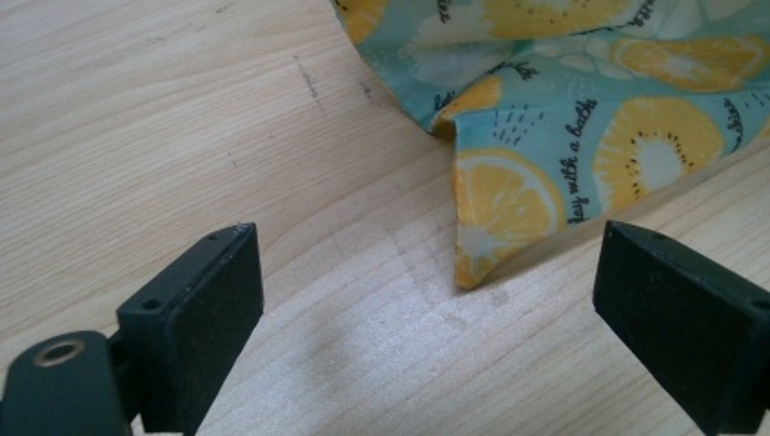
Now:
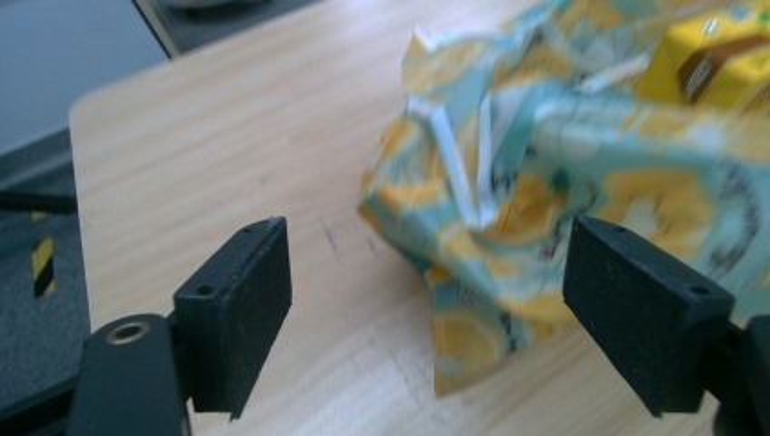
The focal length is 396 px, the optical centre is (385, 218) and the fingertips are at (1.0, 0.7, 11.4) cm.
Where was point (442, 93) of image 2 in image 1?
out of view
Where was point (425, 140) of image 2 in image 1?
out of view
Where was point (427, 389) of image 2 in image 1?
[442, 280]
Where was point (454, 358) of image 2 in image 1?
[487, 230]
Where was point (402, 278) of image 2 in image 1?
[410, 131]
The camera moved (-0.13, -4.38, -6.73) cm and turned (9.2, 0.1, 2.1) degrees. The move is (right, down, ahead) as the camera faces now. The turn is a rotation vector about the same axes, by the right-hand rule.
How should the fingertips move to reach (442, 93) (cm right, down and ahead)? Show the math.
In image 1: out of view, so can't triangulate
Depth by eye ≈ 17.4 cm
Right of the camera = (x - centre x) · depth / focal length = (442 - 385) · 17.4 / 396 = 2.5 cm
Down from the camera = (y - centre y) · depth / focal length = (93 - 218) · 17.4 / 396 = -5.5 cm
Offset = (right, down, depth) - fingertips = (2.5, -5.5, 17.4) - (1.0, 0.7, 11.4) = (1.5, -6.2, 6.0) cm
Would the fingertips close on that exact spot? no
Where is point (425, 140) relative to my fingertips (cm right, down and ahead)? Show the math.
In image 1: out of view, so can't triangulate
Depth by eye ≈ 16.7 cm
Right of the camera = (x - centre x) · depth / focal length = (425 - 385) · 16.7 / 396 = 1.7 cm
Down from the camera = (y - centre y) · depth / focal length = (140 - 218) · 16.7 / 396 = -3.3 cm
Offset = (right, down, depth) - fingertips = (1.7, -3.3, 16.7) - (1.0, 0.7, 11.4) = (0.7, -4.0, 5.3) cm
Would the fingertips close on that exact spot? no
